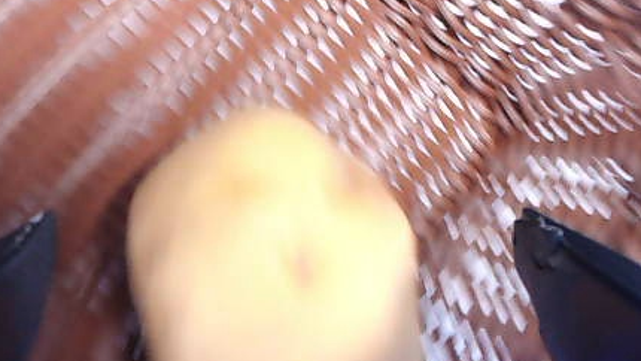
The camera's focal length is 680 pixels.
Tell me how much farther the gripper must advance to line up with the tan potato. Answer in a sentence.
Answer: Only counting the approach direction, the tan potato is forward of the fingertip plane by 0.007 meters.
